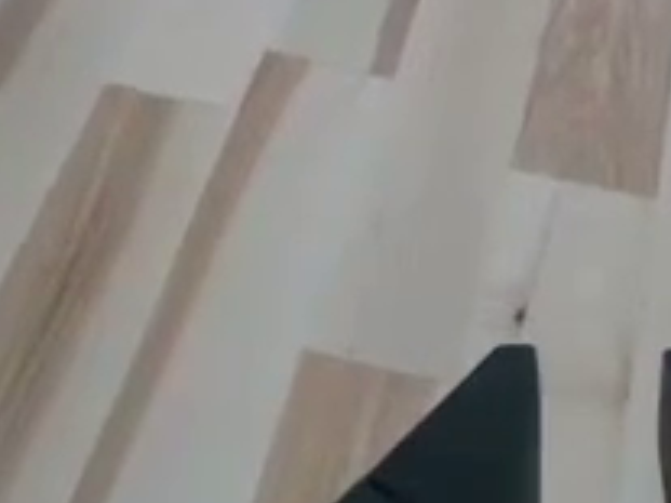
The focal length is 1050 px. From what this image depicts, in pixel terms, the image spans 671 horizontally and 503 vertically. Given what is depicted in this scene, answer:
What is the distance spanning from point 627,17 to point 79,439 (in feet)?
0.731

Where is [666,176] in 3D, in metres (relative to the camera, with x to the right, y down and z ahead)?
(0.104, -0.023, 0.319)

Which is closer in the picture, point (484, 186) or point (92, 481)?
point (92, 481)

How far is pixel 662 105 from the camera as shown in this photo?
33.4 centimetres

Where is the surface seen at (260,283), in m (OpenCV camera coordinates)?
(-0.020, 0.009, 0.309)

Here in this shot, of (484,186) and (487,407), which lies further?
(484,186)

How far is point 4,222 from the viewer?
12.82 inches

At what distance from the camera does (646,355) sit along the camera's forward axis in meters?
0.288

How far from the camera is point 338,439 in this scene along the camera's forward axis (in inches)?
11.10

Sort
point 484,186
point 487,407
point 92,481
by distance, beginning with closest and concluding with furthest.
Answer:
1. point 487,407
2. point 92,481
3. point 484,186

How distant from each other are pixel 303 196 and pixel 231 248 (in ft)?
0.088

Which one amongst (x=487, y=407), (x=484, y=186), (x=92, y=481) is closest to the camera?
(x=487, y=407)

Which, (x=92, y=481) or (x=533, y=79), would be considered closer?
(x=92, y=481)

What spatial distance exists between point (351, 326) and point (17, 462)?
3.64 inches

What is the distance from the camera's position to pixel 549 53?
0.349 meters

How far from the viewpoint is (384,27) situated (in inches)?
14.15

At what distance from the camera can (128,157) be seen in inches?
13.24

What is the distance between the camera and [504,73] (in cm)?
34.6

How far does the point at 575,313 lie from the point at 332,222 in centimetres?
7.7

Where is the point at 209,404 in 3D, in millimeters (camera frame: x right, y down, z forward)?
(-32, 40, 291)

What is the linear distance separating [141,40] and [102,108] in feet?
0.100

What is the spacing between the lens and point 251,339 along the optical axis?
30.0 cm

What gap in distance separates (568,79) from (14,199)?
0.177 m
